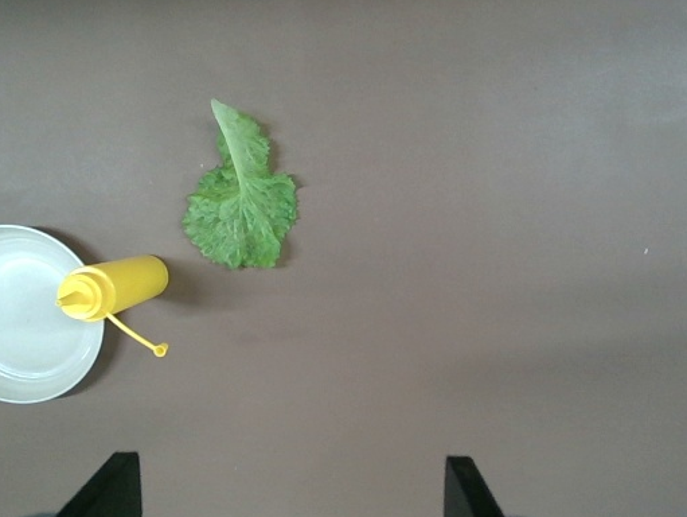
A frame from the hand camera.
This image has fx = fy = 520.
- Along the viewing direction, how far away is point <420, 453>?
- 58.3 cm, roughly.
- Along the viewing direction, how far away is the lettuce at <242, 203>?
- 54.0 cm, roughly.
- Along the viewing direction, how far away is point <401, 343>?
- 57.0 cm, roughly.
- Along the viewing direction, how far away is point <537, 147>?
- 54.6 cm, roughly.
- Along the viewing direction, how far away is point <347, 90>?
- 54.4 cm, roughly.
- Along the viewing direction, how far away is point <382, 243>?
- 55.9 cm, roughly.
